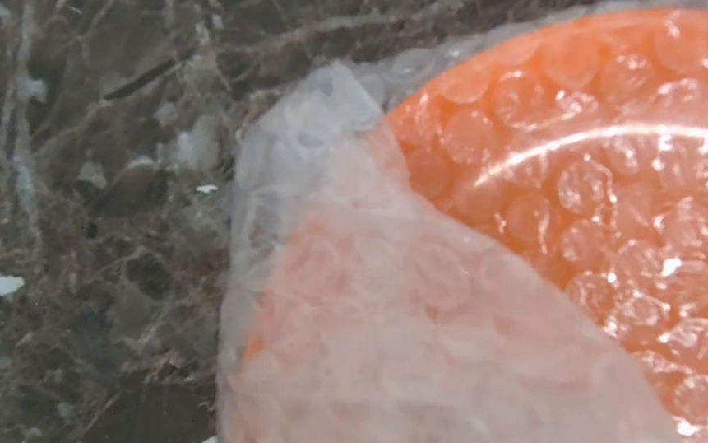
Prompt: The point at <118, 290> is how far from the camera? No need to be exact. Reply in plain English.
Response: Depth: 13 cm.

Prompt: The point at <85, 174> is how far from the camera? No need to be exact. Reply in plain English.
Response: Depth: 13 cm.

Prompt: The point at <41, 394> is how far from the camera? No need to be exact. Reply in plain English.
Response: Depth: 13 cm.

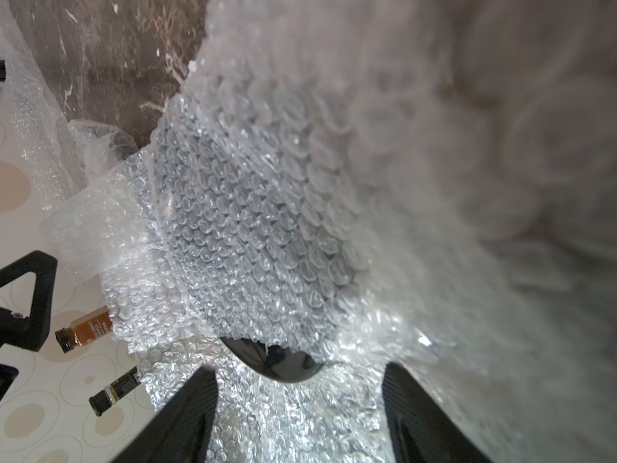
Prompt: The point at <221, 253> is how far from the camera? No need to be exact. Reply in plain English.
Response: Depth: 14 cm.

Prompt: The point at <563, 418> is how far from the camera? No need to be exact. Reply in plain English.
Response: Depth: 8 cm.

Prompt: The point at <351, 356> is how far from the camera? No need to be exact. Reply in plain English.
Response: Depth: 13 cm.

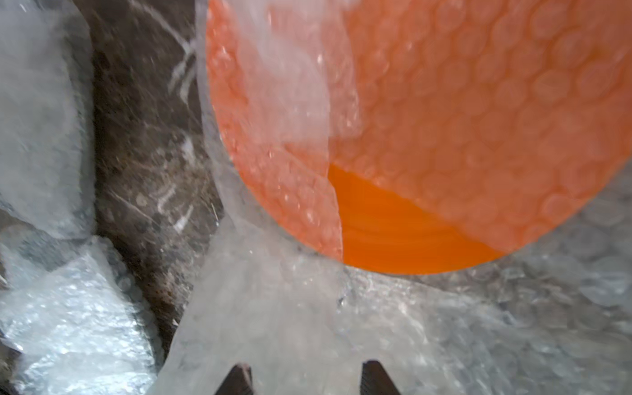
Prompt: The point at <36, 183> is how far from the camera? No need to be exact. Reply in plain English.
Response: Depth: 17 cm.

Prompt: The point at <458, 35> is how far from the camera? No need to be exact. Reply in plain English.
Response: Depth: 11 cm.

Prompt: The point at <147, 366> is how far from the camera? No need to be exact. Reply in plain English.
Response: Depth: 20 cm.

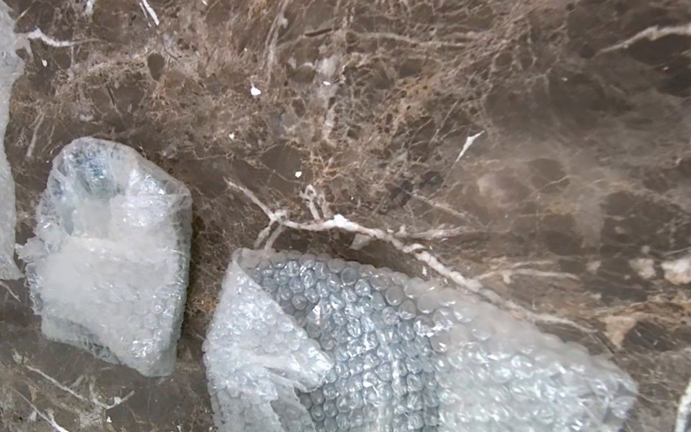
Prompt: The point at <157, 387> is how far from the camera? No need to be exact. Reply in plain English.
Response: Depth: 30 cm.

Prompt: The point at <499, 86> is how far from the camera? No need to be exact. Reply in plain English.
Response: Depth: 19 cm.

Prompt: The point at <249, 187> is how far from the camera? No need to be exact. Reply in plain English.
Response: Depth: 26 cm.

